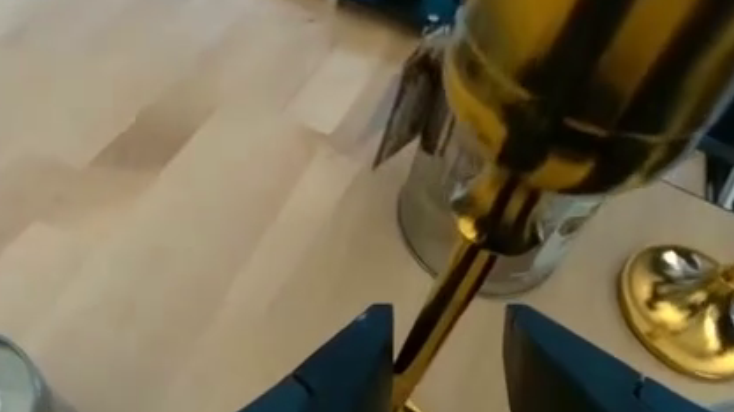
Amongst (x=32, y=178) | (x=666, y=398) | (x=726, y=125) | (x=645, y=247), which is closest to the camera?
(x=666, y=398)

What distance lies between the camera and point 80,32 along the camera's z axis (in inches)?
20.04

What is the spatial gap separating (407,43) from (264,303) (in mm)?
321

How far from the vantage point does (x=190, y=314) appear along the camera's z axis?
0.365 metres

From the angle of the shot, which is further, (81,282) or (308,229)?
(308,229)

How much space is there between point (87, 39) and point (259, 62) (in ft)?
0.478

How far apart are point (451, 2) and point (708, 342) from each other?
0.445 m

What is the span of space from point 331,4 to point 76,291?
378mm

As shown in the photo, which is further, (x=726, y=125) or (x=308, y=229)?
(x=726, y=125)

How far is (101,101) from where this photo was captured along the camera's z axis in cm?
46.4

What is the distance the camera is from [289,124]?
0.481 metres

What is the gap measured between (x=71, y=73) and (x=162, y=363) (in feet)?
0.886

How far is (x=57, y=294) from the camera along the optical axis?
0.359m

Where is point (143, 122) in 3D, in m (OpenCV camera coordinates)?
(-0.174, -0.065, 0.457)

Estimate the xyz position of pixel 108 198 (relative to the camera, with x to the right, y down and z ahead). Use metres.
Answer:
(-0.181, -0.005, 0.409)

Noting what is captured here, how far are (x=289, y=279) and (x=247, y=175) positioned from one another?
97mm

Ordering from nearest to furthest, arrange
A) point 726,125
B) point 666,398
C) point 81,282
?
point 666,398 < point 81,282 < point 726,125

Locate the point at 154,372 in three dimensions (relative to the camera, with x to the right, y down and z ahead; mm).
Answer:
(-126, 99, 338)

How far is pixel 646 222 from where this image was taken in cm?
27.5

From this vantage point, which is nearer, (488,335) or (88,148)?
(488,335)

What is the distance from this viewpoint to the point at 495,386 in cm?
21.1

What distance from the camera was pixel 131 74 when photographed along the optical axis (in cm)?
48.8

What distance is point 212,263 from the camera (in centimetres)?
39.0
